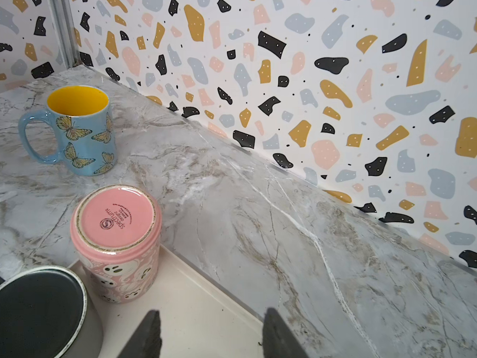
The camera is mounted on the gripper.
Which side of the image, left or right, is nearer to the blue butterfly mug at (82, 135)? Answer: Left
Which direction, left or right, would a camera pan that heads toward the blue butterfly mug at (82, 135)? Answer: Left
